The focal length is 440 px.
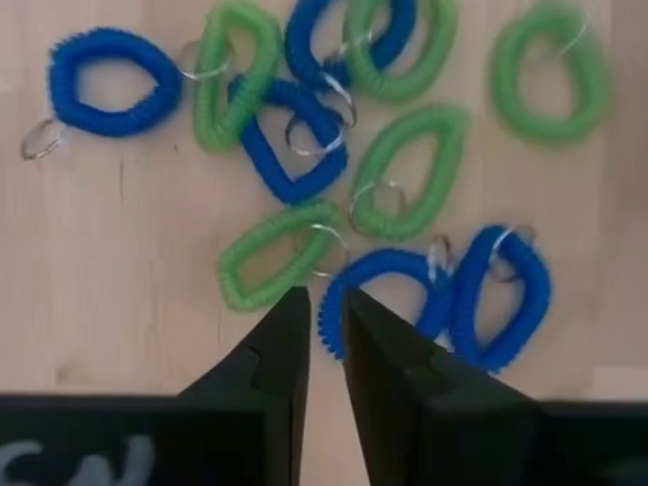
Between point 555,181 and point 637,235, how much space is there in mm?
42

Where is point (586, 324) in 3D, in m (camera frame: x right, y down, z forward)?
(0.111, 0.035, 0.196)

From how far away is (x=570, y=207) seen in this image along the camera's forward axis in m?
0.196

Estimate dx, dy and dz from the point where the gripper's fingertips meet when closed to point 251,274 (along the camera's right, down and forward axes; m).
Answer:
(-0.032, -0.005, 0.079)

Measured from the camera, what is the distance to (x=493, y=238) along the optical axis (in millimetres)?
185

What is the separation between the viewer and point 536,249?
19.2 centimetres

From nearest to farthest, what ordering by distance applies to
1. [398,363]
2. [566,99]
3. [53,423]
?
1. [53,423]
2. [398,363]
3. [566,99]

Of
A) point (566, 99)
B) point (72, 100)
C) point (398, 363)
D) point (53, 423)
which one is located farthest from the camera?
point (566, 99)

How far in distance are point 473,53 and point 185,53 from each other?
12.2 cm

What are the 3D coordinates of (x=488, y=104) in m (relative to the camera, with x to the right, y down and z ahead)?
(0.069, -0.058, 0.191)

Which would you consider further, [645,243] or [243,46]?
[645,243]

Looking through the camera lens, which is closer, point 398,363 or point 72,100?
point 398,363

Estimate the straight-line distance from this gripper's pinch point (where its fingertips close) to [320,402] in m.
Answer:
0.099

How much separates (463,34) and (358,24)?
0.166 feet

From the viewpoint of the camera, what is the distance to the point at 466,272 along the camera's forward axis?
0.185 metres

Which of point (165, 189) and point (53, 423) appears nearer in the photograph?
point (53, 423)

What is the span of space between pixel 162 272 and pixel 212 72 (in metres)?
0.088

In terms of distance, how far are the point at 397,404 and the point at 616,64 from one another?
19.2cm

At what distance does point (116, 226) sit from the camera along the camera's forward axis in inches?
7.41

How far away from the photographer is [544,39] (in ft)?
0.622

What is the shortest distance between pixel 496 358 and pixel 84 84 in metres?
0.208

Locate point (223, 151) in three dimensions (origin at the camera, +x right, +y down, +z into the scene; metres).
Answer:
(-0.044, -0.039, 0.186)

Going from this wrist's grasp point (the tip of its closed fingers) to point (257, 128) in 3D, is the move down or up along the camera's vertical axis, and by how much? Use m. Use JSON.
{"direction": "up", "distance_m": 0.065}

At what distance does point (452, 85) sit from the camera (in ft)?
0.623

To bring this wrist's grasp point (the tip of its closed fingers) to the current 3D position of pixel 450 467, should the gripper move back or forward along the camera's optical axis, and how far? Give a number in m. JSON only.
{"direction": "back", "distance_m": 0.057}

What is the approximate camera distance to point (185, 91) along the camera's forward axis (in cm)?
17.8

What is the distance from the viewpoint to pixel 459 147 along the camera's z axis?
7.31 inches
